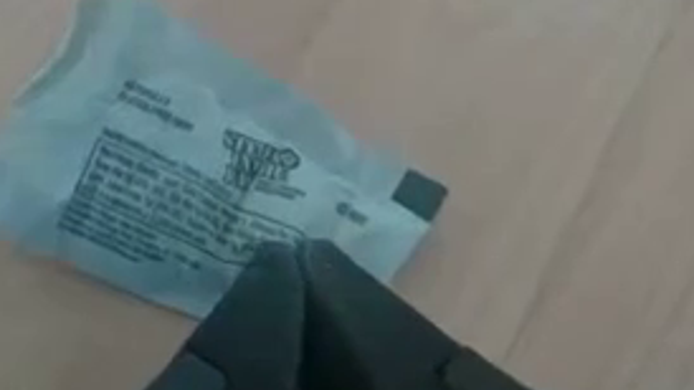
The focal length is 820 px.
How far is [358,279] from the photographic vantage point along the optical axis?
0.095m

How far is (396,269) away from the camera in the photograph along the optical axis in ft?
0.397

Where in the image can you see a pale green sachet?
(193, 170)

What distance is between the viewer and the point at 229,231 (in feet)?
0.377

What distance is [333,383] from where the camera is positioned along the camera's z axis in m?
0.085

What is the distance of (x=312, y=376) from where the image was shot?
0.294 ft

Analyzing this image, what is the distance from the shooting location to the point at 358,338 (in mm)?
81
